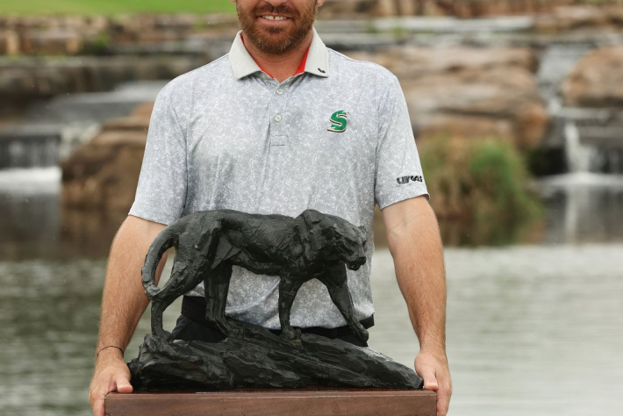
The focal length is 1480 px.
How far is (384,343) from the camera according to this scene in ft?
27.9

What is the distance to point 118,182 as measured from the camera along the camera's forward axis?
16684mm

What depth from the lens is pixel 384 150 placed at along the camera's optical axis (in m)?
3.51

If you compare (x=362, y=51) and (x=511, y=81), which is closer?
(x=511, y=81)

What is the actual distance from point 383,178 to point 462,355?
4.82m

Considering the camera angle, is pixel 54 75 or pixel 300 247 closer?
pixel 300 247

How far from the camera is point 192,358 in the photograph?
11.1 ft

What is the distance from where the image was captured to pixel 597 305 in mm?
9943

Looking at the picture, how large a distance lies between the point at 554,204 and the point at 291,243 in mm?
13960

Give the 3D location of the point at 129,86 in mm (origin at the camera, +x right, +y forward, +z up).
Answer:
(-3050, 24719, 2036)

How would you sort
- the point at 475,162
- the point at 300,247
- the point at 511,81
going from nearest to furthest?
the point at 300,247 < the point at 475,162 < the point at 511,81

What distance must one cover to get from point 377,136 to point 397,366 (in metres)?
0.55

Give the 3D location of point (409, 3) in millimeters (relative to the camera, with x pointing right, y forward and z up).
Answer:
(2001, 30233, 4172)

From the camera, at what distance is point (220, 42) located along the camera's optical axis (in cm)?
2609

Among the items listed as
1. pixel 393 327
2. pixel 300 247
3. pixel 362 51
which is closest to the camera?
pixel 300 247

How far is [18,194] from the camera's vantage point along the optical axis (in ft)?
60.4

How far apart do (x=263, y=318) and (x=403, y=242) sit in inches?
14.9

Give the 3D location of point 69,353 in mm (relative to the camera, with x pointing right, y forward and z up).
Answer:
(-1372, 8393, -824)

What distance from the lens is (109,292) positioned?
11.5 ft

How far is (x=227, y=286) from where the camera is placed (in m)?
3.47

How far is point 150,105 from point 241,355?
16.0m

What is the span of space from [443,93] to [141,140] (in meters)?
4.92
